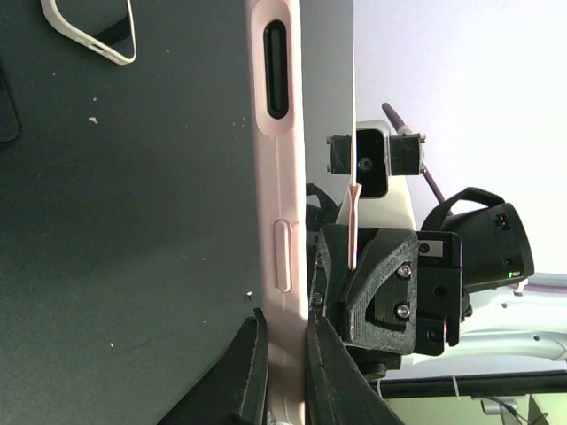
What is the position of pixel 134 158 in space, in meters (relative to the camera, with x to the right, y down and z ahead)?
(-0.124, -0.048, 0.286)

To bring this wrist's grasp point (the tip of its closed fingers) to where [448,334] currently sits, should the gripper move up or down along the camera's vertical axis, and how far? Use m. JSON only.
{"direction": "down", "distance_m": 0.033}

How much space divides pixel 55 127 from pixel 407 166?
223mm

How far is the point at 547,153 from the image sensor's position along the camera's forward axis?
637mm

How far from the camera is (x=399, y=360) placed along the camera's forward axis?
42.3 cm

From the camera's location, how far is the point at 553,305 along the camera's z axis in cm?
36.7

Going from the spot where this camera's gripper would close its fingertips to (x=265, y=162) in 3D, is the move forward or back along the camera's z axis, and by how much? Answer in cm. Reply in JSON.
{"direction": "back", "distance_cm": 1.7}

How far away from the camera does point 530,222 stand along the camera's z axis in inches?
25.91

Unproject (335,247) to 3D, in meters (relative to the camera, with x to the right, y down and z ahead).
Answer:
(0.024, 0.015, 0.167)

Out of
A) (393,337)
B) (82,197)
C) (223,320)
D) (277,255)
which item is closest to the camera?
(277,255)

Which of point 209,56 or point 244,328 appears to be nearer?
point 244,328

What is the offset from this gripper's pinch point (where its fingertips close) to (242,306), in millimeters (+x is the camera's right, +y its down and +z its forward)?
(-49, 72, 304)

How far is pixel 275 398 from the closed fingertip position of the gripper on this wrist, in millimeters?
16

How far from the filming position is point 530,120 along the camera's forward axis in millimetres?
641

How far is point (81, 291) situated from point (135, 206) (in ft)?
0.264

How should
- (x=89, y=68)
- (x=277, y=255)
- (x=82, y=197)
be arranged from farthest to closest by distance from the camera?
(x=89, y=68) → (x=82, y=197) → (x=277, y=255)

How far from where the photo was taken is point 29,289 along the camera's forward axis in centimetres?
18.9

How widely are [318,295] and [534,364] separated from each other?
0.781 meters

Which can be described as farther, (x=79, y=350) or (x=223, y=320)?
(x=223, y=320)

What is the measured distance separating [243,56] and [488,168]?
50.6cm

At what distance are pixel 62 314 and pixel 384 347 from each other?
0.182 metres

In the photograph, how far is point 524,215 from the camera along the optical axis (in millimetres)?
661

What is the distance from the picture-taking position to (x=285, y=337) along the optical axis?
0.085 metres

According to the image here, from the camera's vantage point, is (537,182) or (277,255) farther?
(537,182)

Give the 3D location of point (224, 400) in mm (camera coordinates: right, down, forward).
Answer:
(-9, 29, 54)

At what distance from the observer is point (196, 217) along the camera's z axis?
351 mm

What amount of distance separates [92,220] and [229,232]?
18.6 centimetres
